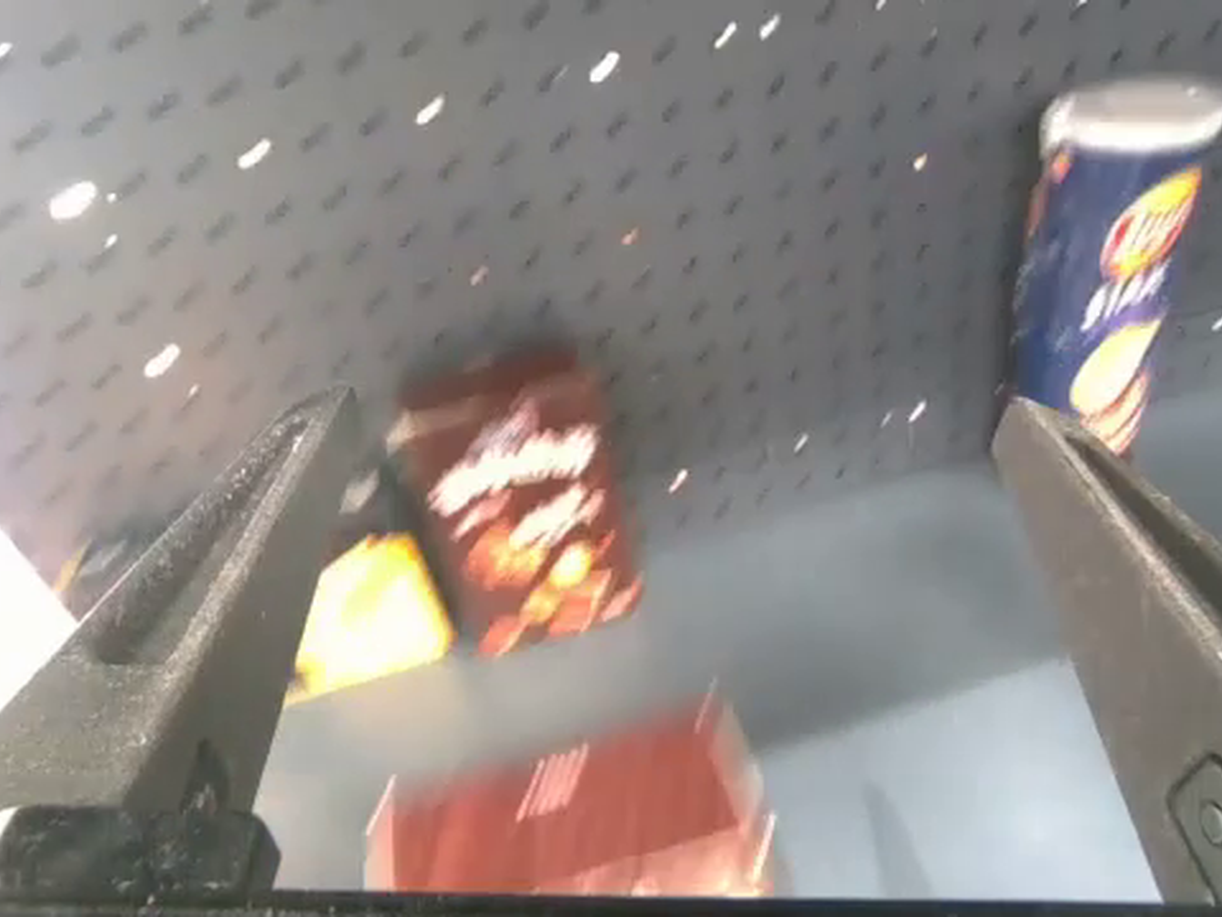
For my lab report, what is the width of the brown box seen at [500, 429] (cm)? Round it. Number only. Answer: 9
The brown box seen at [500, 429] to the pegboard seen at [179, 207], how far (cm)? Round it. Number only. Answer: 15
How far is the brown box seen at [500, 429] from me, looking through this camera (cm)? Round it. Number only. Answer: 36
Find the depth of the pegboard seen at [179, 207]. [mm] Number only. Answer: 326
